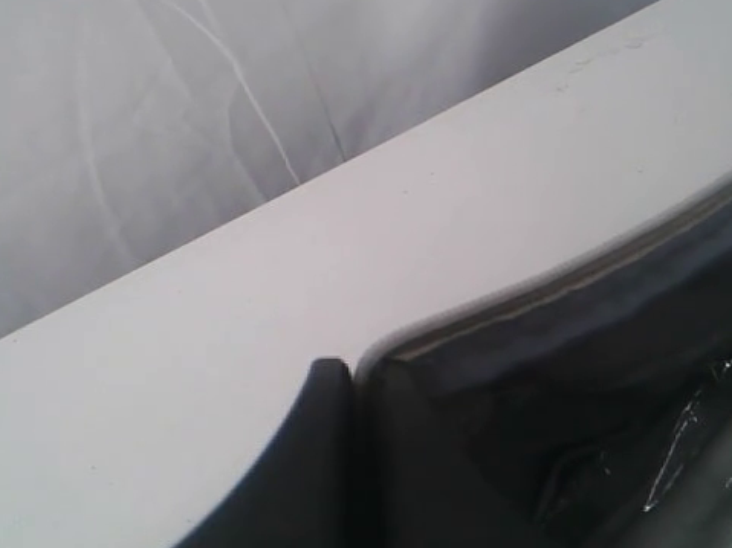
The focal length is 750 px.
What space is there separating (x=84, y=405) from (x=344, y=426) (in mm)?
468

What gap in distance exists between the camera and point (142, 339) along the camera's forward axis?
55.1 cm

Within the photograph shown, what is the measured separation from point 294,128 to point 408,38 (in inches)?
5.22

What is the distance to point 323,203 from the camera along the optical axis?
60.2 centimetres

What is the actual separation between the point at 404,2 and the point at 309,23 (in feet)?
0.288

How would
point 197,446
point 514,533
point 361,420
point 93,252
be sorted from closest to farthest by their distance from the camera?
point 514,533
point 361,420
point 197,446
point 93,252

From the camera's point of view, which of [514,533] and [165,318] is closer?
[514,533]

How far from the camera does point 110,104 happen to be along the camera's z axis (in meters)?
0.586

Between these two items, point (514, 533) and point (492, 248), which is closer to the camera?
point (514, 533)

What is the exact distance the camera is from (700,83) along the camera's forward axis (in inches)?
22.35

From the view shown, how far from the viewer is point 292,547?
0.071m

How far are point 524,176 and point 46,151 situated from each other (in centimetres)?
37.1

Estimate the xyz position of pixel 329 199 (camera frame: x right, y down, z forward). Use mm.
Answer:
(-30, -61, 605)

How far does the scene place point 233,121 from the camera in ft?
2.116

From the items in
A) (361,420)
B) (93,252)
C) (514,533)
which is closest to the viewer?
(514,533)

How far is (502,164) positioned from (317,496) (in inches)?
20.23

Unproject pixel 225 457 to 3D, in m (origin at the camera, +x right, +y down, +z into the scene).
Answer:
(-0.083, 0.107, 0.453)

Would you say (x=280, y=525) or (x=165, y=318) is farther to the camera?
(x=165, y=318)

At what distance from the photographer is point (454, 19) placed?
0.671 m

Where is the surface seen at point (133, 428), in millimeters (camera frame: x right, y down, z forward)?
(-149, 98, 492)

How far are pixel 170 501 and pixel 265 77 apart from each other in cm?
35.6

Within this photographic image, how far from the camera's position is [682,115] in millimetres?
549

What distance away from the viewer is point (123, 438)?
488mm
